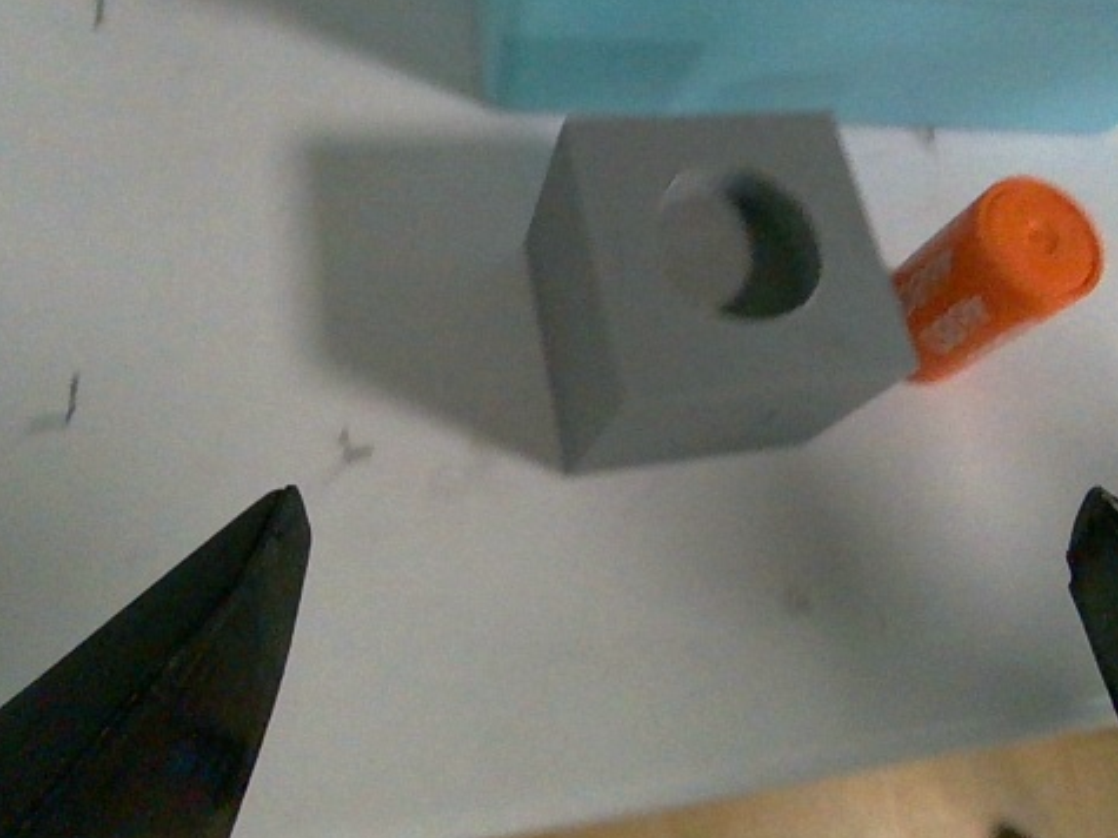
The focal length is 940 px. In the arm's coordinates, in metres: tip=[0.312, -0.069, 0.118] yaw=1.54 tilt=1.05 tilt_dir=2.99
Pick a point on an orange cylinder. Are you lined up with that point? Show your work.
Orange cylinder: pixel (1017, 257)
Going straight down, the gripper lands at: (452, 706)
Error right in the image: about 0.159 m
Error up in the image: about 0.128 m
Image right, in the arm's axes = (cos(yaw), sin(yaw)) = (cos(1.54), sin(1.54)) = (0.031, 1.000)
Image up, in the arm's axes = (-sin(yaw), cos(yaw)) = (-1.000, 0.031)
Move = error right * image right + error up * image up = 0.159 * (0.031, 1.000) + 0.128 * (-1.000, 0.031) = (-0.123, 0.163) m
Goal = tip + move = (0.312, -0.069) + (-0.123, 0.163) = (0.189, 0.094) m
Distance to move = sqrt((-0.123)^2 + 0.163^2) = 0.204 m
Lined up (within 0.02 m)? 0.204 >= 0.02, so no
